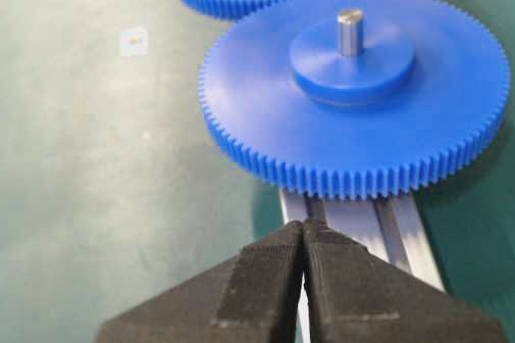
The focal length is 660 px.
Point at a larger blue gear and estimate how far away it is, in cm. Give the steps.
Position in the image: (392, 145)
Opposite edges: (200, 93), (508, 93)
Apparent span = 508 - 200 = 308 px
True span ~ 14.3 cm
Distance from the camera = focal length * true span / apparent span = 660 * 14.3 / 308 = 30.6 cm
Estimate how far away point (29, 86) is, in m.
0.417
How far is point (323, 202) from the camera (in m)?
0.315
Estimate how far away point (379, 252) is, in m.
0.294
